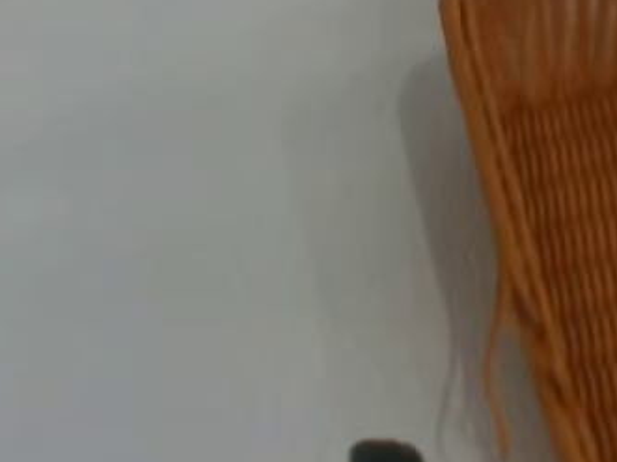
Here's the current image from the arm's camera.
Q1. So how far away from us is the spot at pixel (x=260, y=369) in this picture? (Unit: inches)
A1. 21.9 inches

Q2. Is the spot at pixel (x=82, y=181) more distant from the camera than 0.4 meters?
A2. Yes

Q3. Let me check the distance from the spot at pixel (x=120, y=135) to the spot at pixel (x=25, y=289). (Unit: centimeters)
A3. 10.4 centimeters

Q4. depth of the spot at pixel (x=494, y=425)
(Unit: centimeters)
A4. 54.5 centimeters

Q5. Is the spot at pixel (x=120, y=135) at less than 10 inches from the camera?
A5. No

